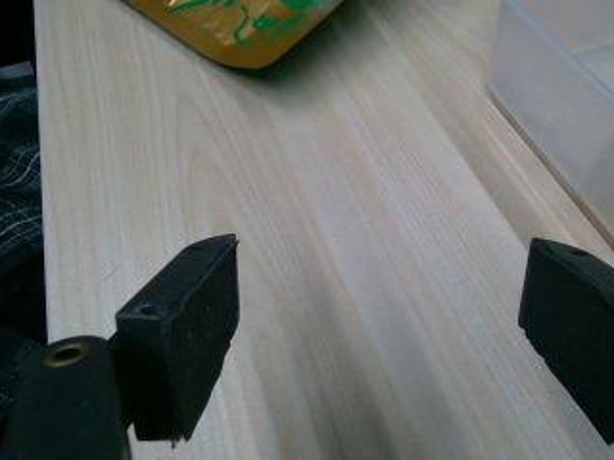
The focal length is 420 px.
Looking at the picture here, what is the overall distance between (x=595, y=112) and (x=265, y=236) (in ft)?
0.417

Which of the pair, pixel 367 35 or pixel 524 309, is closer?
pixel 524 309

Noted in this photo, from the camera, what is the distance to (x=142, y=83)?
0.227 metres

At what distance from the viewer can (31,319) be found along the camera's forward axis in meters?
0.215

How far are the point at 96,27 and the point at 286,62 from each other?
12.1cm

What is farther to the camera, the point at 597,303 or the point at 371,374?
the point at 371,374

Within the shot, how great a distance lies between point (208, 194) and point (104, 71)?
0.109 meters

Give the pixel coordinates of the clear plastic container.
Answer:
[607, 144]

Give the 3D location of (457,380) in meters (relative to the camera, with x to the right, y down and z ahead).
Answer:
(0.050, 0.050, 0.134)

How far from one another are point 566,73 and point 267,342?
0.141 metres

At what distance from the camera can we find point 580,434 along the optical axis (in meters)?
0.122

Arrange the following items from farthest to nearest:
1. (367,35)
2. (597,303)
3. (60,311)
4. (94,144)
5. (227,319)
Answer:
(367,35), (94,144), (60,311), (227,319), (597,303)

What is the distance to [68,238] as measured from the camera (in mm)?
179

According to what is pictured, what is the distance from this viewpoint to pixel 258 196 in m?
0.181

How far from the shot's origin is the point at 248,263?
16.5 cm

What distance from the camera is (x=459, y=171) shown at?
0.177 meters

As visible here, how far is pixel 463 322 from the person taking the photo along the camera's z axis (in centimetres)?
14.4

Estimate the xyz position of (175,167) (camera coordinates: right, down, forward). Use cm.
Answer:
(-5.9, -2.8, 19.4)
